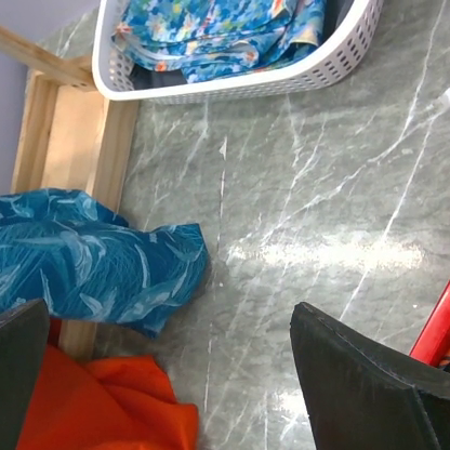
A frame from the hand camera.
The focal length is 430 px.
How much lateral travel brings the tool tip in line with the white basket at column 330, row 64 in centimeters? 13.5 cm right
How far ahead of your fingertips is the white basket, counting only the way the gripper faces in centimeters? 29.1 cm
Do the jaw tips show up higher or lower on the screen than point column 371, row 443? higher
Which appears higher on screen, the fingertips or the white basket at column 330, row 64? the white basket at column 330, row 64
